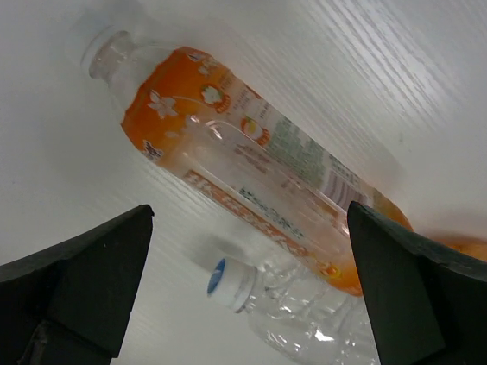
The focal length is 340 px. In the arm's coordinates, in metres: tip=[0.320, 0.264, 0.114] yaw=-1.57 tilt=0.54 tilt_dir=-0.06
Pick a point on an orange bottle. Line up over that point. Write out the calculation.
Orange bottle: at (235, 150)
Going straight down, the gripper lands at: (249, 184)
Offset right in the picture ≈ -0.007 m
Offset up in the picture ≈ 0.019 m
Picture right, in the arm's axes = (cos(yaw), sin(yaw)) = (cos(-1.57), sin(-1.57)) = (0.001, -1.000)
Picture up, in the arm's axes = (-sin(yaw), cos(yaw)) = (1.000, 0.001)
Move = offset right * picture right + offset up * picture up = -0.007 * (0.001, -1.000) + 0.019 * (1.000, 0.001) = (0.019, 0.007) m
Target = tip + move = (0.320, 0.264) + (0.019, 0.007) = (0.339, 0.271) m
Distance to move = sqrt(0.019^2 + 0.007^2) = 0.02025 m
Lined up already (within 0.02 m)? 0.02025 >= 0.02, so no
